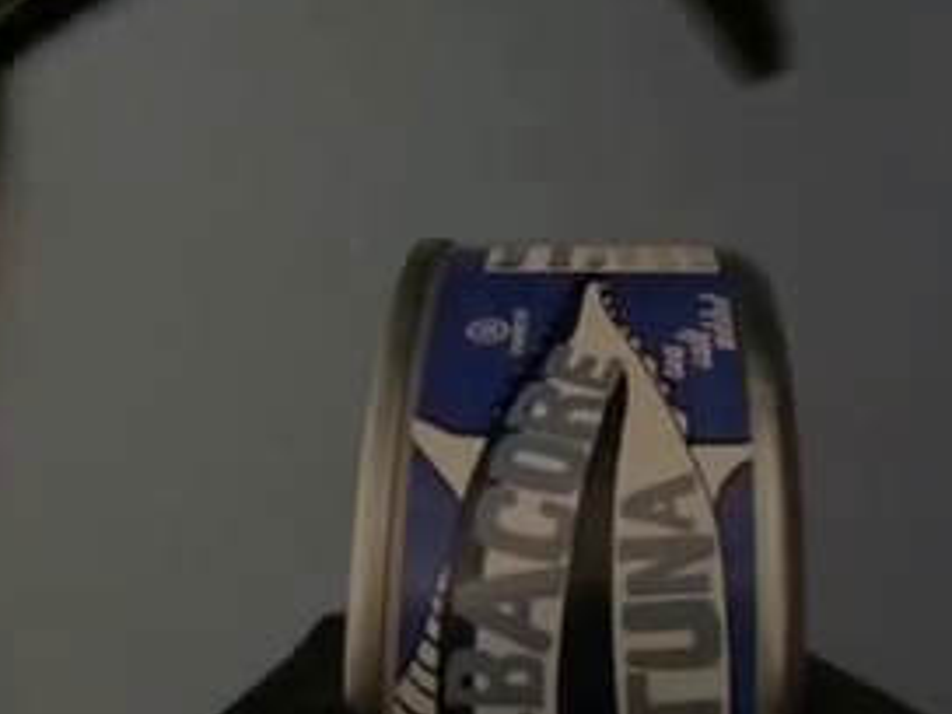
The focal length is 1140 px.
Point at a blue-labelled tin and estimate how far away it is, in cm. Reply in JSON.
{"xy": [575, 645], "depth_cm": 8.0}
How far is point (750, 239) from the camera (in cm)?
28.1
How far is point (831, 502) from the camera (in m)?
0.244
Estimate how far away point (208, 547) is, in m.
0.338
